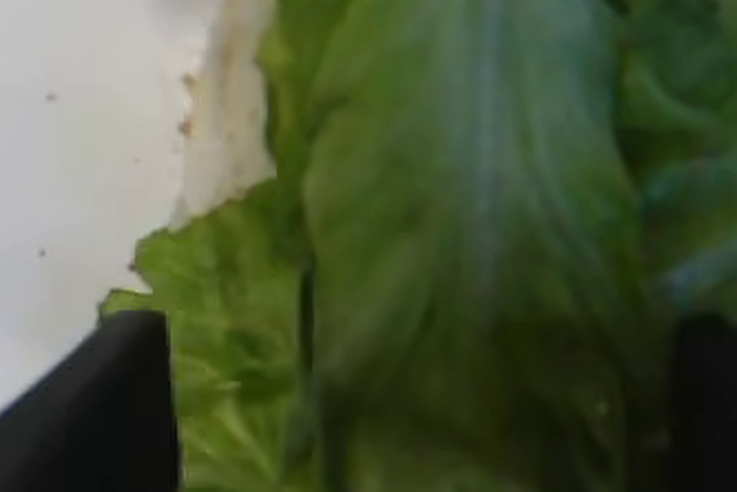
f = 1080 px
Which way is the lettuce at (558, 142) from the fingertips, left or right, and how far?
right 1.4cm
